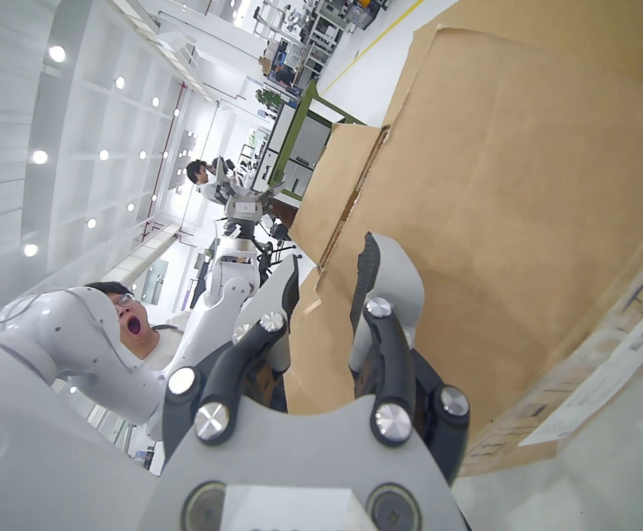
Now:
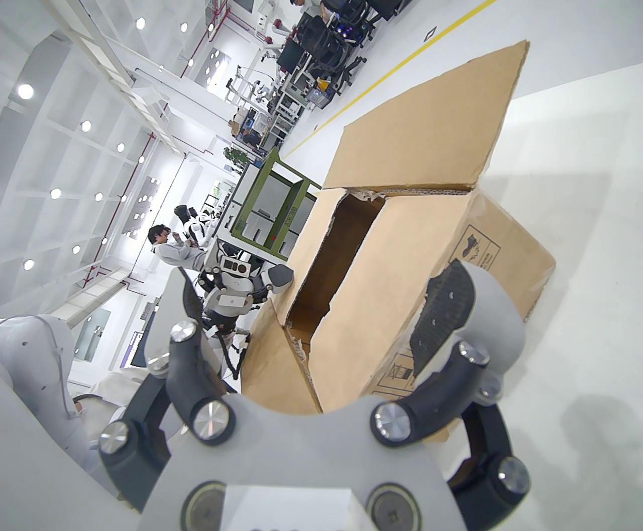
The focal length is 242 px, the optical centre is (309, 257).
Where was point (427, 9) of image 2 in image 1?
out of view
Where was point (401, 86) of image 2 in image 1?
out of view
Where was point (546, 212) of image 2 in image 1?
out of view
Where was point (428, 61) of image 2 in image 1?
out of view
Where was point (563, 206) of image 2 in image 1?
out of view
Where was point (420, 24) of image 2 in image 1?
out of view
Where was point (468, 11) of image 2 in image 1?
out of view
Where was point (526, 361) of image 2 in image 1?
out of view
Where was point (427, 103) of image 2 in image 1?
out of view
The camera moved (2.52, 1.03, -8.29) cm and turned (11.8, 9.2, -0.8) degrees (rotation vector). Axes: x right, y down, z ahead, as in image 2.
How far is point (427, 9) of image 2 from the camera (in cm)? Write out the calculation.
Match in image 1: out of view, so can't triangulate
Depth ≈ 223.2 cm
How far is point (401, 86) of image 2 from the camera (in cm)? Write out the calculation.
Match in image 1: out of view, so can't triangulate
Depth ≈ 211.4 cm
